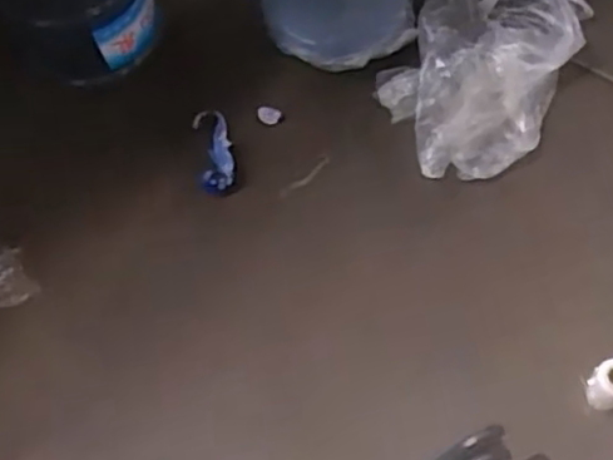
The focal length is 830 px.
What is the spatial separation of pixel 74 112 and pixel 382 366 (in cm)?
69.7

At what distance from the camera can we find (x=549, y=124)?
1407 mm

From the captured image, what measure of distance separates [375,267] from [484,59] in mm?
418

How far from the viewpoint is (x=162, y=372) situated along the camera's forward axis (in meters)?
1.454

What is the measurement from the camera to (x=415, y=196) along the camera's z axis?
1448mm

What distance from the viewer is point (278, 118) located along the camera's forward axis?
4.942 ft

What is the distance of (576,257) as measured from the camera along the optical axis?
4.482 feet

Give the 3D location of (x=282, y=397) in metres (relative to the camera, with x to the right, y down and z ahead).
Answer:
(-0.034, 0.276, 1.445)

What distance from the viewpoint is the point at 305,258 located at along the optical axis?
1478 millimetres

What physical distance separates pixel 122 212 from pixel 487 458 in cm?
116.2

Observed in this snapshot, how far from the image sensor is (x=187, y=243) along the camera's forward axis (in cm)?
148.3

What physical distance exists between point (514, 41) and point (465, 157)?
246 mm

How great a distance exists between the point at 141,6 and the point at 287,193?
1.364ft

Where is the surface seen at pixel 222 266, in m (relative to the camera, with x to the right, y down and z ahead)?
(-0.141, 0.059, 1.481)

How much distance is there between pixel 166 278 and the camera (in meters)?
1.475

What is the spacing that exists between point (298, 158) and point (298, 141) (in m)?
0.034

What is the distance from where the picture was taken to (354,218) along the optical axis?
1.468 meters

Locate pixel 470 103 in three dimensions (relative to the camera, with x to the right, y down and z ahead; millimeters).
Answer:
(288, -221, 1411)
